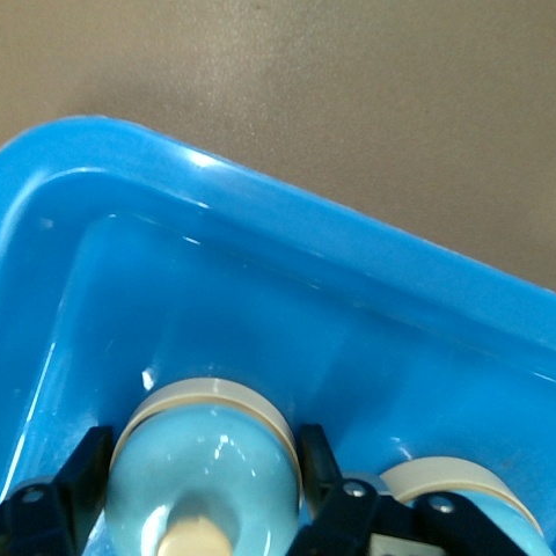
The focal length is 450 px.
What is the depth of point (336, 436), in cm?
15.5
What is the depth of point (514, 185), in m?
0.14
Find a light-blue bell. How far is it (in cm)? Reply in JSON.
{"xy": [204, 465], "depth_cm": 11.9}
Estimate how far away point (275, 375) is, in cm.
15.2
